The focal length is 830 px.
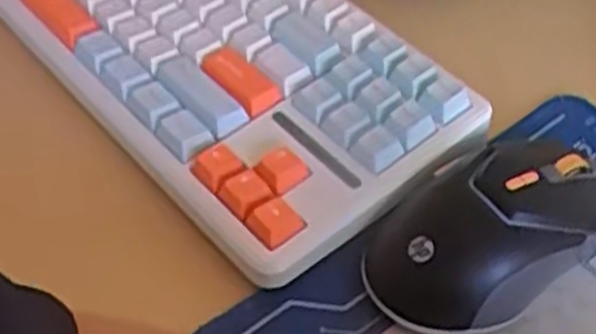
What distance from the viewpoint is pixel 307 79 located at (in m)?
0.391

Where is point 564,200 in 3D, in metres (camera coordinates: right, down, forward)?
(0.109, 0.014, 0.339)

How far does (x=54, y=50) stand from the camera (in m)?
0.399

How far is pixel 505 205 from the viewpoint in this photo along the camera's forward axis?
32.8 cm

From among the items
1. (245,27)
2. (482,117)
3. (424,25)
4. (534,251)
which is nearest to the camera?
(534,251)

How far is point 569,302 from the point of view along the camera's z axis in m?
0.339

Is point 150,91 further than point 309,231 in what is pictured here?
Yes

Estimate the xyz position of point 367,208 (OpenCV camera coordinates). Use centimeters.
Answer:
(2.9, 1.7, 34.9)

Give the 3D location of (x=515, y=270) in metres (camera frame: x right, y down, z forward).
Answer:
(0.086, 0.041, 0.326)

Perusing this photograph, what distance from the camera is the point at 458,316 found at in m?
0.321

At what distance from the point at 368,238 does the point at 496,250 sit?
0.179 feet

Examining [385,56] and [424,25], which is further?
[424,25]

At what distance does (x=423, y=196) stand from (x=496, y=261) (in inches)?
1.60

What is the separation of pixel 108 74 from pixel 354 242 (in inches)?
5.76

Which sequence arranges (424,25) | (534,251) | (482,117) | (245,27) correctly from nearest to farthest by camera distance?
(534,251) → (482,117) → (245,27) → (424,25)

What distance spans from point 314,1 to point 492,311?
0.608 feet

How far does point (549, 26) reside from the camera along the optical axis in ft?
1.538

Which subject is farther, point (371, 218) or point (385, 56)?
point (385, 56)

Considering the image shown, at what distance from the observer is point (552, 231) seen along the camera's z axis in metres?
0.329

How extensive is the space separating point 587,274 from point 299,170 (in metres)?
0.130

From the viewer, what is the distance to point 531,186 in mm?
336

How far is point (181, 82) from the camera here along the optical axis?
391mm

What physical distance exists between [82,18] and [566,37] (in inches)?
10.36
